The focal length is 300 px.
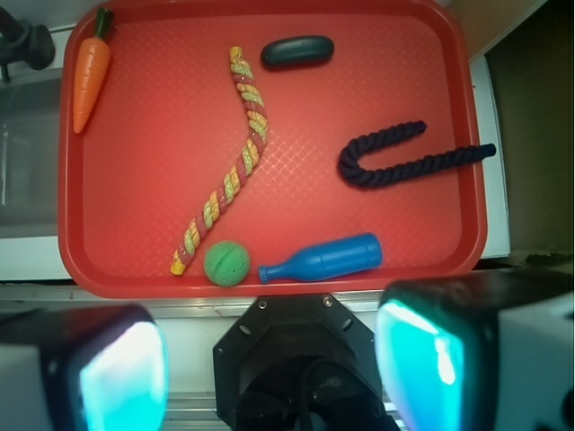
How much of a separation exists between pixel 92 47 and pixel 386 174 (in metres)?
0.313

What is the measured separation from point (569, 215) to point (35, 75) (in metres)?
0.542

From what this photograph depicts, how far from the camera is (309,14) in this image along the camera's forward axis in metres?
0.303

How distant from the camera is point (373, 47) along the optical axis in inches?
11.91

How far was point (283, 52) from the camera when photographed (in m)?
0.284

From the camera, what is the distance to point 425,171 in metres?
0.282

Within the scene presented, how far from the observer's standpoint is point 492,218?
11.75 inches

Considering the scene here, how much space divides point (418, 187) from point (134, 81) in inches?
12.13

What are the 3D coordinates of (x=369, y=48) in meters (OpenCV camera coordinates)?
(0.102, -0.181, 0.302)

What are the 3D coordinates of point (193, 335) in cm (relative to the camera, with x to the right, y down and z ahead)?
(-7.6, 11.1, 28.1)

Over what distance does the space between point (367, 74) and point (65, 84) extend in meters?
0.306

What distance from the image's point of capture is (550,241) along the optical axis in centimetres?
25.2

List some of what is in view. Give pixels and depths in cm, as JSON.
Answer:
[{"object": "red plastic tray", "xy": [305, 202], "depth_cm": 29.1}]

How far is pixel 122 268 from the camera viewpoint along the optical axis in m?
0.283

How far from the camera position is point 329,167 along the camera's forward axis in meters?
0.294
